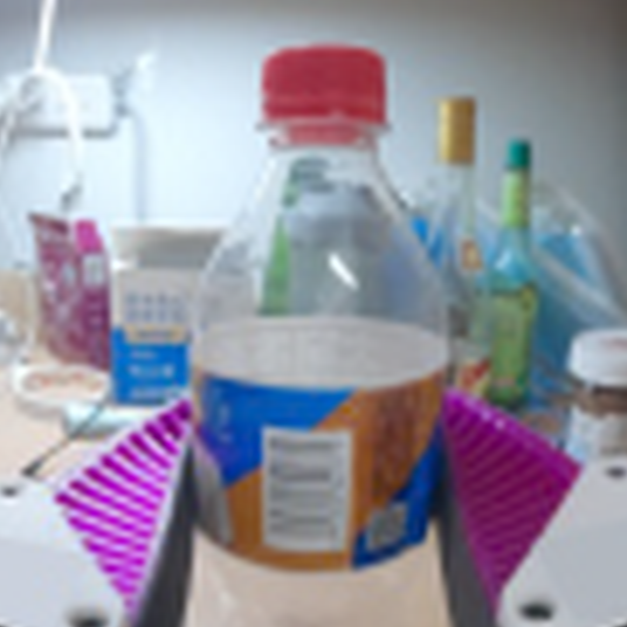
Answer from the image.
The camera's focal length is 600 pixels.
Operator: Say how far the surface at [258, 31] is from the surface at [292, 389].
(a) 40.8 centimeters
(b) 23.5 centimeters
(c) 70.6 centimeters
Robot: c
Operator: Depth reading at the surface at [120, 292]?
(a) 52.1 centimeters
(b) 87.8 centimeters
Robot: a
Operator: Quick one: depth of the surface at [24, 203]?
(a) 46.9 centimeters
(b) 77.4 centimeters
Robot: b
